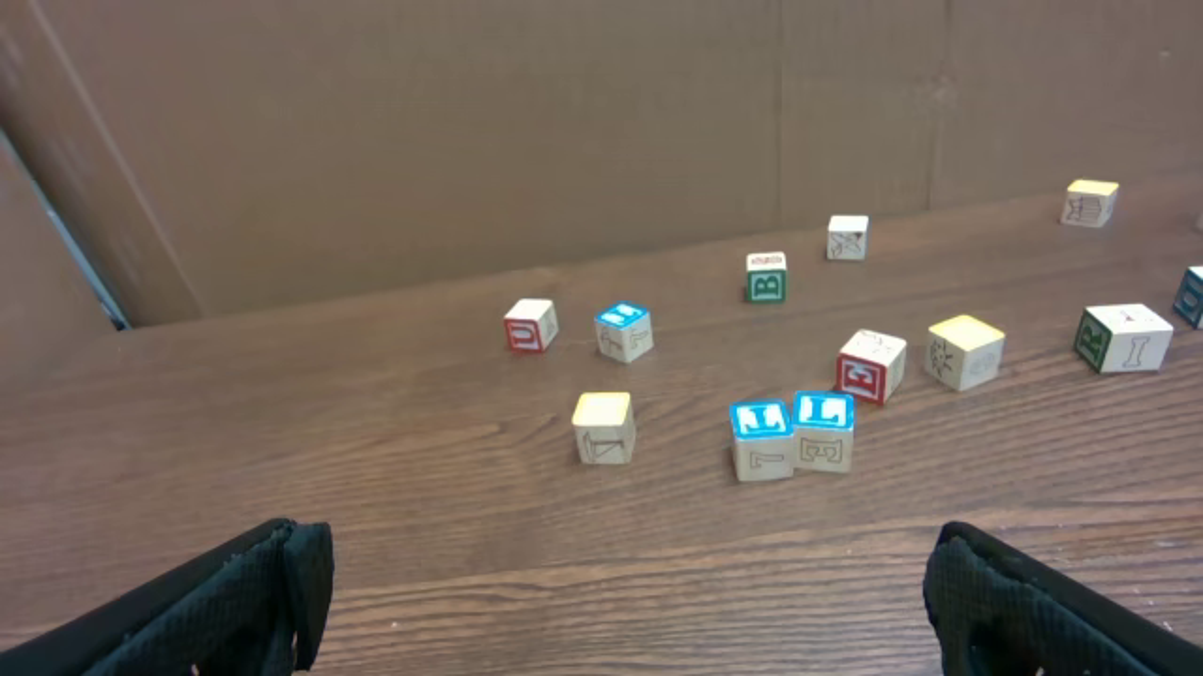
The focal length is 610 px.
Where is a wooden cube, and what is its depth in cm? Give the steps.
Position in the image: (963, 357)
Endpoints: (957, 389), (970, 315)
Apparent span = √((970 - 957)² + (389 - 315)²) = 75 px
Real span ≈ 4.6 cm
Distance from the camera = focal length · real span / apparent span = 610 · 4.6 / 75 = 37.4 cm
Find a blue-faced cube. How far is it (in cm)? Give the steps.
Position in the image: (765, 451)
Endpoints: (761, 403), (766, 479)
Apparent span = √((766 - 761)² + (479 - 403)²) = 76 px
Real span ≈ 4.0 cm
Distance from the camera = focal length · real span / apparent span = 610 · 4.0 / 76 = 32.1 cm
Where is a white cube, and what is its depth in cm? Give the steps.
Position in the image: (624, 322)
Endpoints: (624, 303), (624, 361)
Apparent span = 361 - 303 = 58 px
Real span ≈ 4.3 cm
Distance from the camera = focal length · real span / apparent span = 610 · 4.3 / 58 = 45.2 cm
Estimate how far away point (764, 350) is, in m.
0.43
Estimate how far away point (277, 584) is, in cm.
8.4
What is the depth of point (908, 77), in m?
0.55
